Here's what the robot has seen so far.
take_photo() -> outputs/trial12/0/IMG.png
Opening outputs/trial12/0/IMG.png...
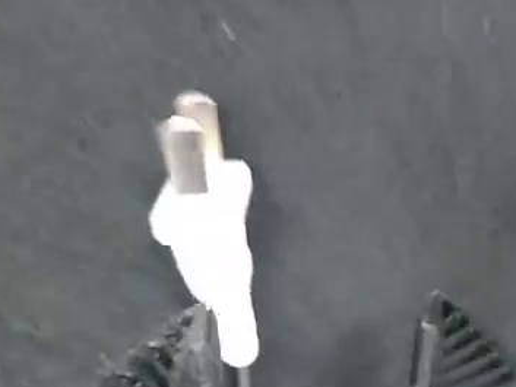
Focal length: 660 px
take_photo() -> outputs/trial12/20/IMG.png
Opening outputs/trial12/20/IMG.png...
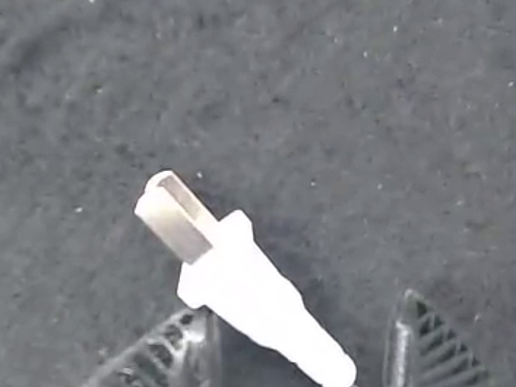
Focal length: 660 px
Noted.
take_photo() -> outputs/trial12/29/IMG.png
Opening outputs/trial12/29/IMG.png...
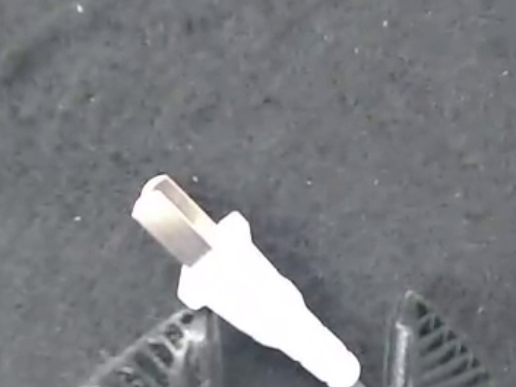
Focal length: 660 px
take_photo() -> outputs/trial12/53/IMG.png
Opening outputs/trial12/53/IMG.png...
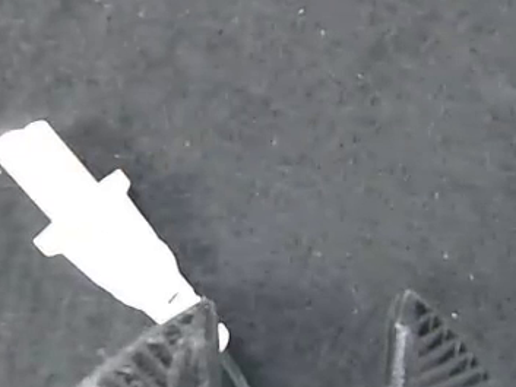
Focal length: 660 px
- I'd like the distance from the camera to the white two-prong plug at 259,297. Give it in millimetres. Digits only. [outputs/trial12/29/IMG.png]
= 115
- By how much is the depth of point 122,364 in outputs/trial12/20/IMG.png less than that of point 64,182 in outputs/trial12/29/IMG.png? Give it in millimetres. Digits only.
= 25
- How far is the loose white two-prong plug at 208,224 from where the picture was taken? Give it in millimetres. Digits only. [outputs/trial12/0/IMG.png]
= 115
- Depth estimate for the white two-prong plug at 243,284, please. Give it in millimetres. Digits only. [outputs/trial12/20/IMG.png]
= 113
